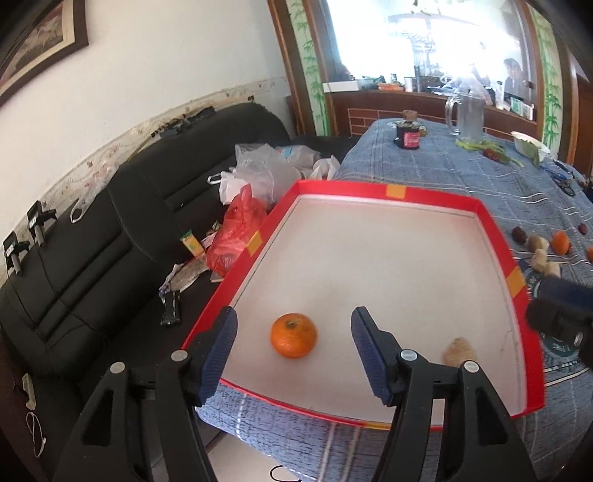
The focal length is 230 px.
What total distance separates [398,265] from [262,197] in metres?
0.587

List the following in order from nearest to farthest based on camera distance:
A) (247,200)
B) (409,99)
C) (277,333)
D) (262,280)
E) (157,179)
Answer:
(277,333)
(262,280)
(247,200)
(157,179)
(409,99)

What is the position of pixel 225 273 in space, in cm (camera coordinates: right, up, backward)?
(-19.8, -6.4, -63.4)

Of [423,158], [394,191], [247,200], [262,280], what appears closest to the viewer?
[262,280]

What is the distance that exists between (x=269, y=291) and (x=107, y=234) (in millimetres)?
785

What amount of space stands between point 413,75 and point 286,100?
37.46 inches

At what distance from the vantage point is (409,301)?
0.165 m

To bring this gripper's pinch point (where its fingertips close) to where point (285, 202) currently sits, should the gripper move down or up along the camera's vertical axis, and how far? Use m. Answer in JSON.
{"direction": "up", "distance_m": 0.094}

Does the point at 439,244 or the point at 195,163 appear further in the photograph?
the point at 195,163

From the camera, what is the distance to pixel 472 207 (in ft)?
0.744

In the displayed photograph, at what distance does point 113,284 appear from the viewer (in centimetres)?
63.0

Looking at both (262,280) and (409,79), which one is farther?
(409,79)

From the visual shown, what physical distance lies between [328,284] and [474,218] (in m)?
0.221

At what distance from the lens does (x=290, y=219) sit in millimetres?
272

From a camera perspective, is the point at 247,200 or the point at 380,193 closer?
the point at 380,193

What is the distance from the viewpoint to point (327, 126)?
1.376m

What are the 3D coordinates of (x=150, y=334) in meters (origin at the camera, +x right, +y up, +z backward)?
(-0.459, -0.268, -0.590)

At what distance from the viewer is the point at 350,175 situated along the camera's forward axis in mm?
348

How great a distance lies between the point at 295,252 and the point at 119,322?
0.811 metres

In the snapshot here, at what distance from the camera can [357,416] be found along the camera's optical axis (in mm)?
109

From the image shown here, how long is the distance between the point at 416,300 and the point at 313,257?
0.340ft

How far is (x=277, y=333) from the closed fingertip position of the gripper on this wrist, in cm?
2.1

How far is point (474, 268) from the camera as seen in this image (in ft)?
0.574

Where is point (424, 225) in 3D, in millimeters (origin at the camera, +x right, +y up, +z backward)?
(151, 29, -233)

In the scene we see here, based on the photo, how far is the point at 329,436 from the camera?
104 millimetres

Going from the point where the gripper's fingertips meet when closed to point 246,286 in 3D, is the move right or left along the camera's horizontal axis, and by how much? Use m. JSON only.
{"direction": "left", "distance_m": 0.043}

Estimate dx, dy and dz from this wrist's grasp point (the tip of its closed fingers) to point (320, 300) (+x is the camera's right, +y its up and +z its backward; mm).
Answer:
(21, -5, -50)
